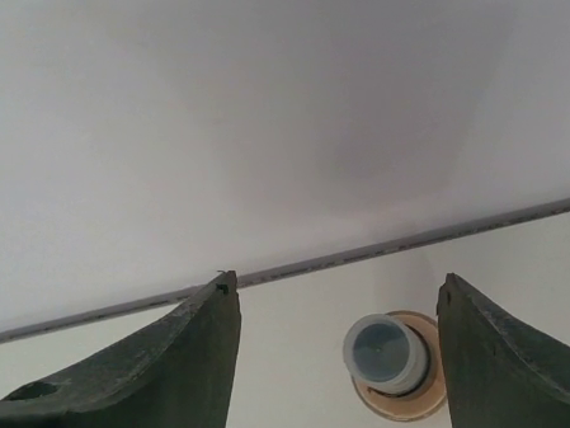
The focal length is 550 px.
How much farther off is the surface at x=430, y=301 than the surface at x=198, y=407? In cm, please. 12.5 centimeters
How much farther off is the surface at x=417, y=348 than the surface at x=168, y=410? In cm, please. 5.9 centimeters
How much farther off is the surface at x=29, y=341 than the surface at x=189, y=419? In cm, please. 19.8 centimeters
